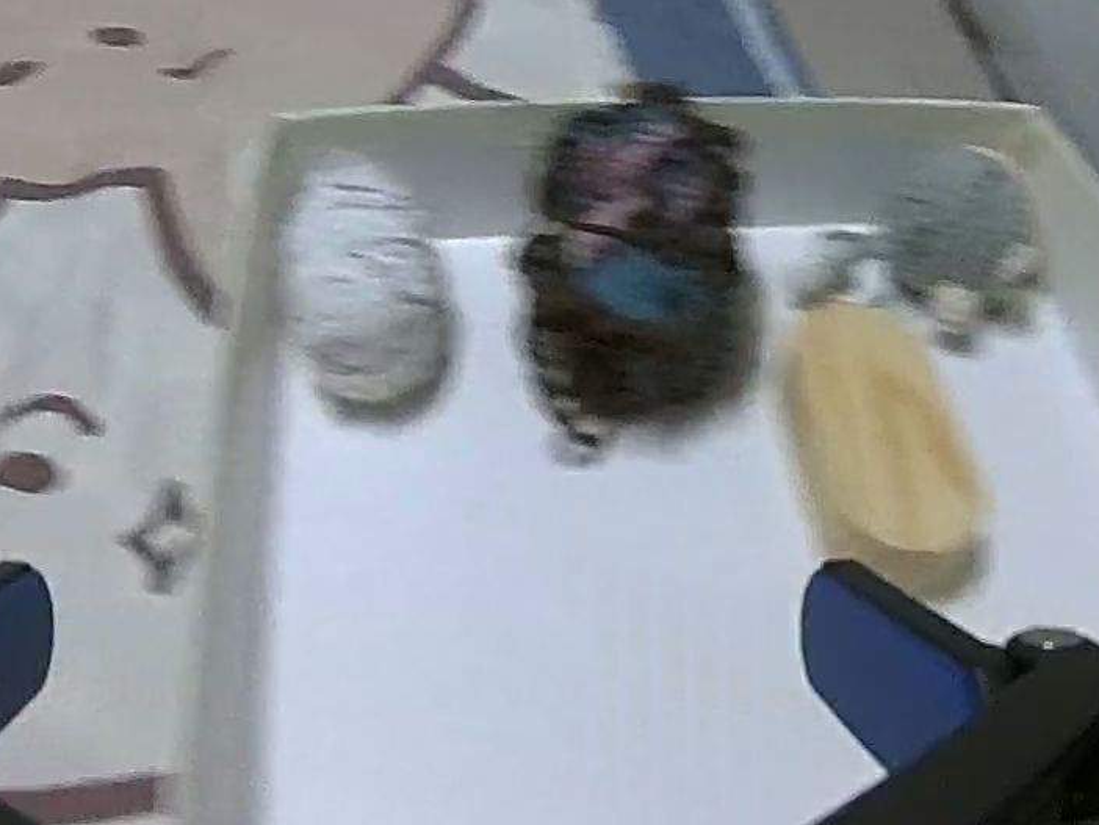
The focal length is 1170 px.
Q1. Not the length, the width: how wide is the pale yarn ball at pixel <363, 281>?
A1. 4.6 centimeters

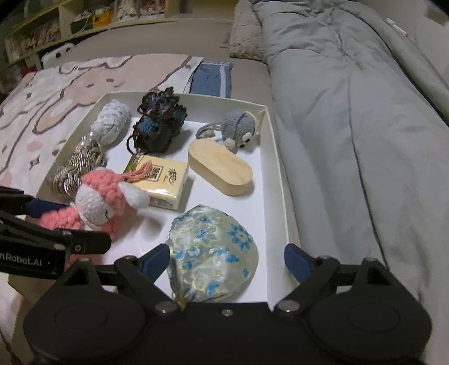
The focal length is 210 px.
Q2. Not the length, the width: how wide is the oval wooden case?
A2. 4.7 centimeters

